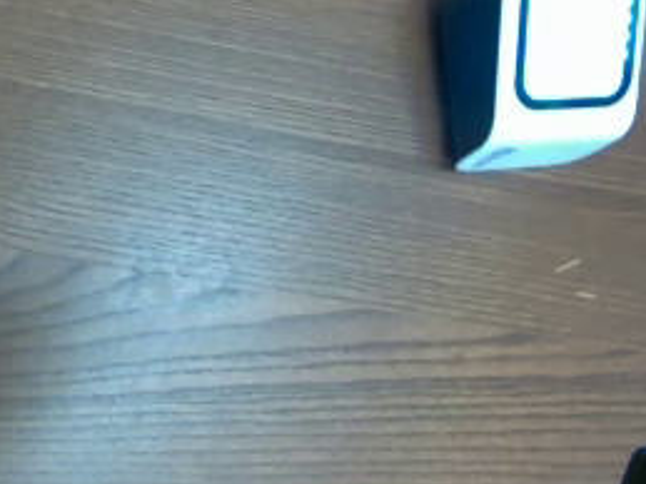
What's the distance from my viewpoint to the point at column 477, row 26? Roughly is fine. 46 cm
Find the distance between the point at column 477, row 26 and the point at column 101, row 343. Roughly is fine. 27 cm
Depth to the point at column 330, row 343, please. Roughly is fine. 47 cm
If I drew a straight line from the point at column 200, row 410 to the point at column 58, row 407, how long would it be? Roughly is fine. 8 cm
